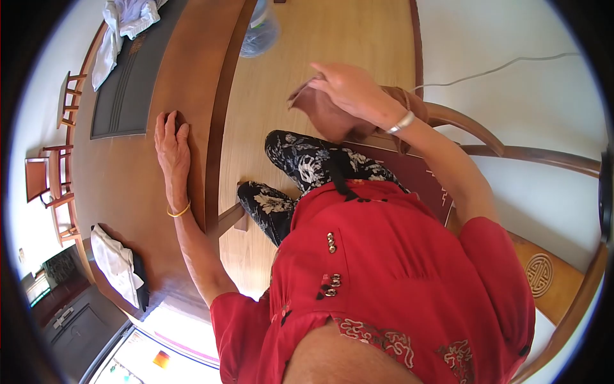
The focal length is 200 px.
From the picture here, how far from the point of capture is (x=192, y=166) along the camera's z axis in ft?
1.035

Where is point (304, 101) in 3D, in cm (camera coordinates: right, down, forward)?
(-1.7, -20.0, 38.8)

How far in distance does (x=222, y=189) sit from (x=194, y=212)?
0.764 metres

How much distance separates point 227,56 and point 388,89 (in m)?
0.313

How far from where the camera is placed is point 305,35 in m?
0.825

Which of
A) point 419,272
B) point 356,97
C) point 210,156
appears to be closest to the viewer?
point 419,272

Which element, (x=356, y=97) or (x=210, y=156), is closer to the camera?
(x=356, y=97)

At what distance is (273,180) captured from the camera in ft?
3.388

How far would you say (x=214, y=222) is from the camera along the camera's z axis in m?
0.388

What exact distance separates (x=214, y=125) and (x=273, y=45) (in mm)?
878

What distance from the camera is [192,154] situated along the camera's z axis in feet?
1.030

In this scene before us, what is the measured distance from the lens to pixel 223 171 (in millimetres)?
1002

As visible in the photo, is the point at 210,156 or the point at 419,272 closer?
the point at 419,272

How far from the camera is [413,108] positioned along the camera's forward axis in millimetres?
280

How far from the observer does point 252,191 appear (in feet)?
2.028

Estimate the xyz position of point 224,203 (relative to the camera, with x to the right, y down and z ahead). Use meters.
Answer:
(-0.506, 0.042, 1.061)

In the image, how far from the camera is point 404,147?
324 mm

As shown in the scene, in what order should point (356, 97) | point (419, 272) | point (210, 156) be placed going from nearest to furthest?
1. point (419, 272)
2. point (356, 97)
3. point (210, 156)

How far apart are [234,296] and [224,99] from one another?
0.375 m

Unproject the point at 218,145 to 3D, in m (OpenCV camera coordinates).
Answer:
(-0.191, -0.102, 0.360)

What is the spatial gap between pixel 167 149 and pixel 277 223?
358 mm

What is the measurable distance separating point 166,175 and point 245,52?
0.887 m
